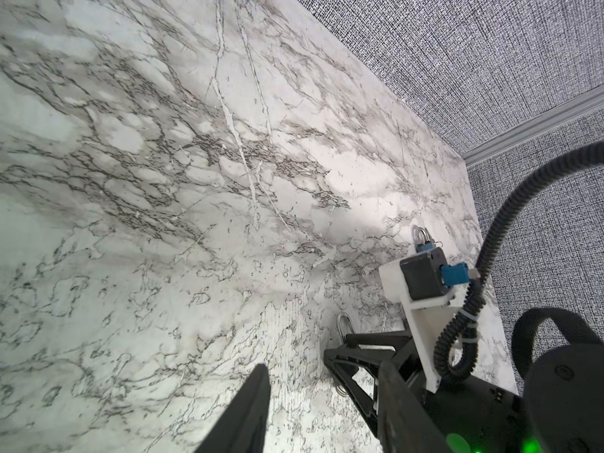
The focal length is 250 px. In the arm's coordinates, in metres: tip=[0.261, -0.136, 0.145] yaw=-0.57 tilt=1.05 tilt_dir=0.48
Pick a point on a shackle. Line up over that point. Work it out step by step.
Shackle: at (343, 324)
Spot straight below the gripper: (198, 361)
Error right in the picture ≈ 0.156 m
Error up in the picture ≈ 0.030 m
Picture right, in the arm's axes = (cos(yaw), sin(yaw)) = (cos(-0.57), sin(-0.57)) = (0.842, -0.540)
Picture up, in the arm's axes = (-sin(yaw), cos(yaw)) = (0.540, 0.842)
Move = error right * picture right + error up * picture up = 0.156 * (0.842, -0.540) + 0.030 * (0.540, 0.842) = (0.148, -0.059) m
New position = tip + move = (0.261, -0.136) + (0.148, -0.059) = (0.409, -0.195) m
Distance to move = sqrt(0.148^2 + (-0.059)^2) = 0.159 m
Lined up before moving (within 0.02 m)? 0.159 >= 0.02, so no
